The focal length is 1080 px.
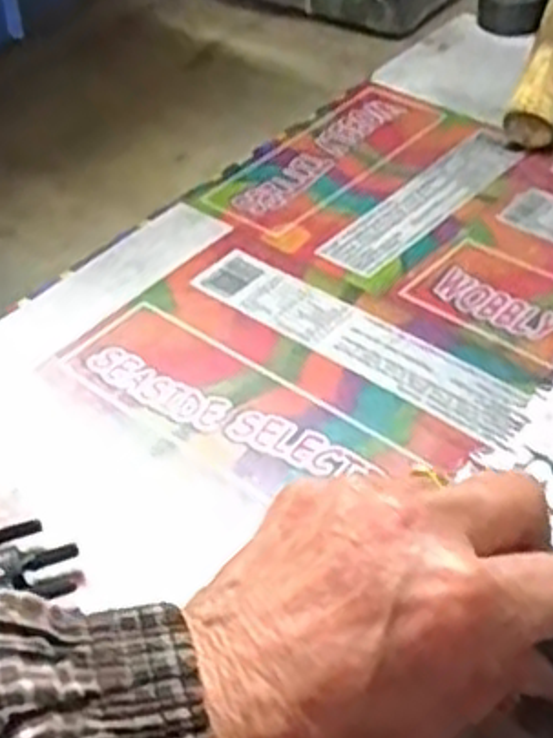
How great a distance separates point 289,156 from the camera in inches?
20.39

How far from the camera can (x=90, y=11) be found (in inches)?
25.36

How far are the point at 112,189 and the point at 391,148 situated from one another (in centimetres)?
13.4

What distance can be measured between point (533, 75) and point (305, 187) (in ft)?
0.399

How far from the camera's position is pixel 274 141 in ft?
1.726

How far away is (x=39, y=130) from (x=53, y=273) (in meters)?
0.127

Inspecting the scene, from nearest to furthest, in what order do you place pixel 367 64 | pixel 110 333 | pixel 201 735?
pixel 201 735 → pixel 110 333 → pixel 367 64

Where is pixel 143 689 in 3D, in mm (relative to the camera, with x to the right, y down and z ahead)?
(-30, 71, 236)

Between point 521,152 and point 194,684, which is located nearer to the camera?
point 194,684

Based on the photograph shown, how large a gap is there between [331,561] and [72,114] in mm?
380

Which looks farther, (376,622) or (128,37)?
(128,37)

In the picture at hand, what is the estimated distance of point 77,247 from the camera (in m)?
0.470

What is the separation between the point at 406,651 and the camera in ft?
0.771

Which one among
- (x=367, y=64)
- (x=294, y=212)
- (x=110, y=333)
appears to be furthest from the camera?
(x=367, y=64)

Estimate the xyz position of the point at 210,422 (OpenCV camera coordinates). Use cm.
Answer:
(-2.4, 2.0, 39.2)

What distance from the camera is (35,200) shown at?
19.68 inches

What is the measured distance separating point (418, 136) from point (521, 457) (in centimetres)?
22.2

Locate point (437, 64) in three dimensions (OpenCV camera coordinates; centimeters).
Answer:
(8.3, -15.8, 57.0)

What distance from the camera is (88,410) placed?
0.397 meters

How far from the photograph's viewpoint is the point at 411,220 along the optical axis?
47.6 cm

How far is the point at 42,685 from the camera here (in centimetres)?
22.8

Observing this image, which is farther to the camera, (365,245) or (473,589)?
(365,245)

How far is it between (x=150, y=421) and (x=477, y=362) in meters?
0.124
